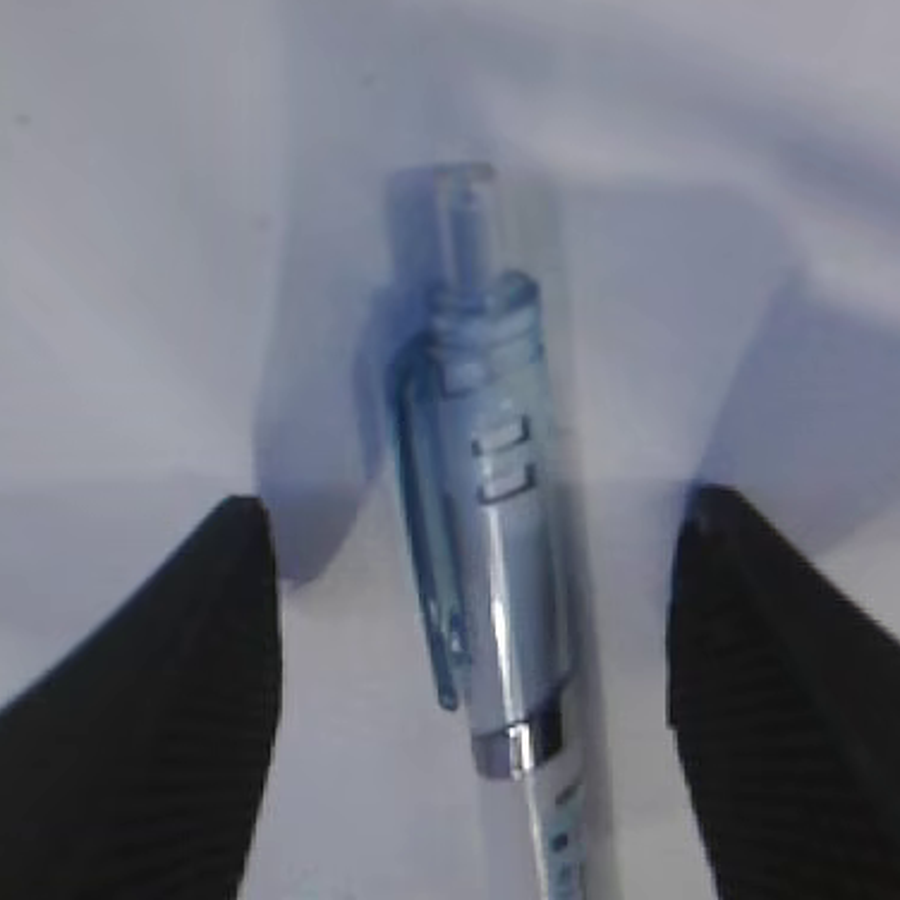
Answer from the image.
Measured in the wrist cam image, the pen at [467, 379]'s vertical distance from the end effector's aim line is 2.1 cm up.
